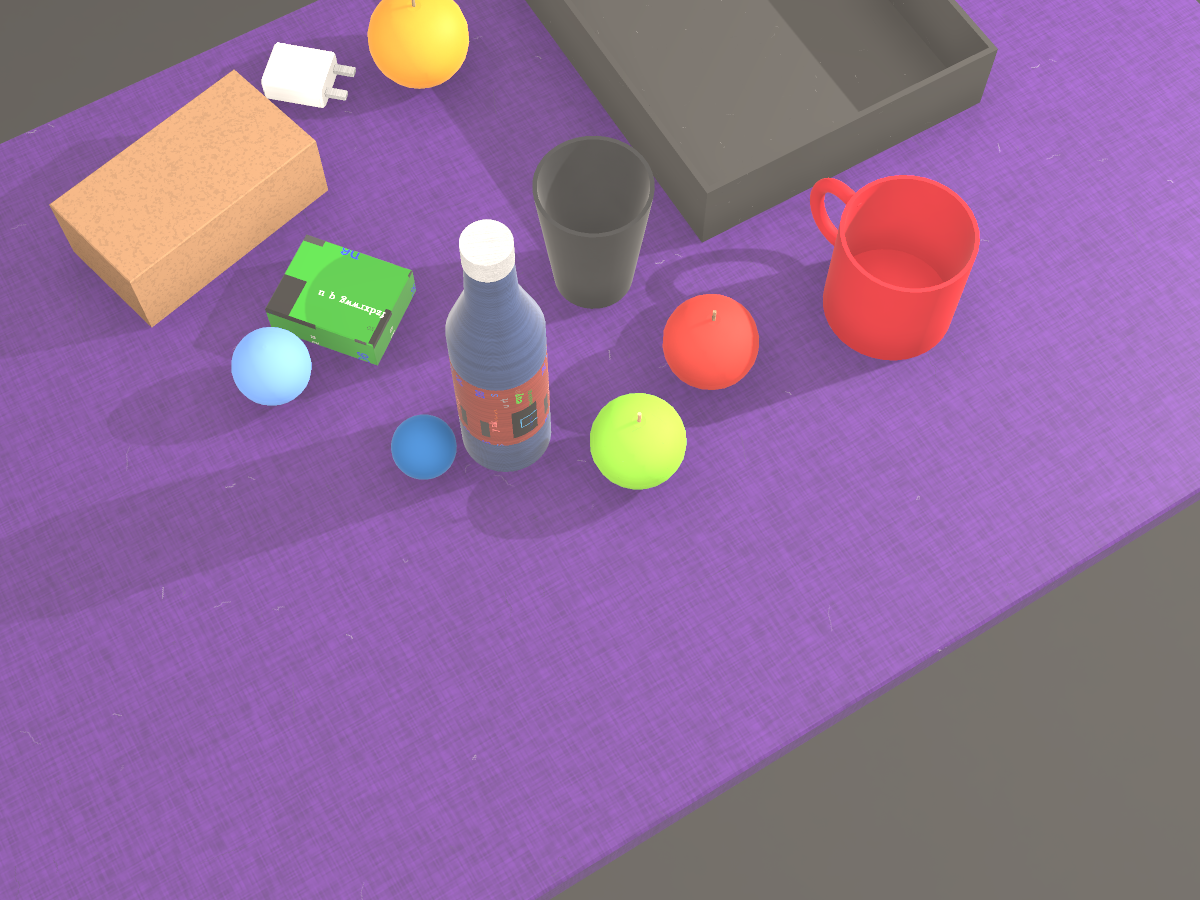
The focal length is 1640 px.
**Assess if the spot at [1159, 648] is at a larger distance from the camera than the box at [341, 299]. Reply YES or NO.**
YES

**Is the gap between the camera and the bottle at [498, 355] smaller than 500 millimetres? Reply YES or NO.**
NO

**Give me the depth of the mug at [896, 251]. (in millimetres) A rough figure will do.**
It's 1159 millimetres away.

